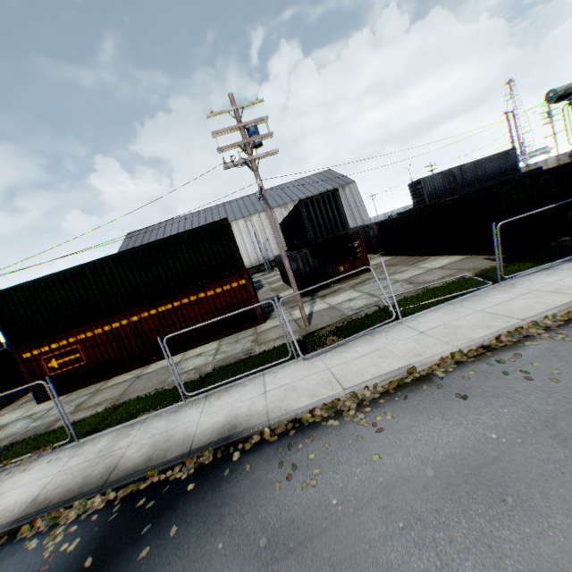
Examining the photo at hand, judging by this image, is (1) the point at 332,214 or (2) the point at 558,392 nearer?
(2) the point at 558,392

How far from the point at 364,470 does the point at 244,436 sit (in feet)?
9.28

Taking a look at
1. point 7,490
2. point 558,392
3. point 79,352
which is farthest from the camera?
point 79,352

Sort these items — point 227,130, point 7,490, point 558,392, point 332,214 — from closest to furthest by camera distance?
point 558,392 → point 7,490 → point 227,130 → point 332,214

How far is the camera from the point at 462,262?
14.5 meters

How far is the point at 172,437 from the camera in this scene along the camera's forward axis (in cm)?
718

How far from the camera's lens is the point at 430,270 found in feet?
49.4

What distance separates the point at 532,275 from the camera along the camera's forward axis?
9.74 m

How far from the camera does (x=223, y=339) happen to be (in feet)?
50.1

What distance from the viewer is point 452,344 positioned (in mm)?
7105

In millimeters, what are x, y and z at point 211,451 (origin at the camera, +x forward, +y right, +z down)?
(6285, -1640, 3643)

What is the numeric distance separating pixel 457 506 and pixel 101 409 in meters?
11.9

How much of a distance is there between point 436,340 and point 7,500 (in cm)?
1127

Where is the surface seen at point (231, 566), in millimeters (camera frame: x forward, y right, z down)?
(3844, -727, 3766)

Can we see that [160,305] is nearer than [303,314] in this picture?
No

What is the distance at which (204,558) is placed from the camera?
4.08 meters

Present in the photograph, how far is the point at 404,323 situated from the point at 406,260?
471 inches

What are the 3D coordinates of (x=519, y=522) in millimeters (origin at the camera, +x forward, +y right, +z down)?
(3266, 2669, 2699)

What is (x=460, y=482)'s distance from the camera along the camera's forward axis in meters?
3.93

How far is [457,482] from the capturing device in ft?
13.0

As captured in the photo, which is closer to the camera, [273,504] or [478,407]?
[273,504]

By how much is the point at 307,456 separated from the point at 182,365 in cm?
915

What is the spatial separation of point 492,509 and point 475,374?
306 cm
